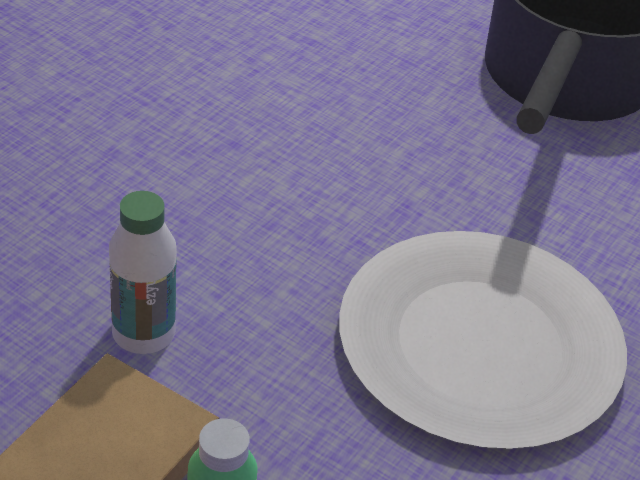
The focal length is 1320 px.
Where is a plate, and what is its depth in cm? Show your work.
Pixel: (483, 339)
Edges: (343, 297), (622, 381)
Size in pixels = √((622 - 343)² + (381 - 297)²) = 291 px
Actual size ≈ 21.5 cm
Distance = focal length · actual size / size in pixels = 1320 · 21.5 / 291 = 97.5 cm
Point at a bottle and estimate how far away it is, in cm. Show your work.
Pixel: (142, 275)
Edges: (110, 272), (175, 272)
Size in pixels = 175 - 110 = 65 px
Actual size ≈ 4.5 cm
Distance = focal length · actual size / size in pixels = 1320 · 4.5 / 65 = 91.4 cm
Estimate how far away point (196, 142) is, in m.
1.133
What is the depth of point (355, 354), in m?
0.956
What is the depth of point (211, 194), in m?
1.087
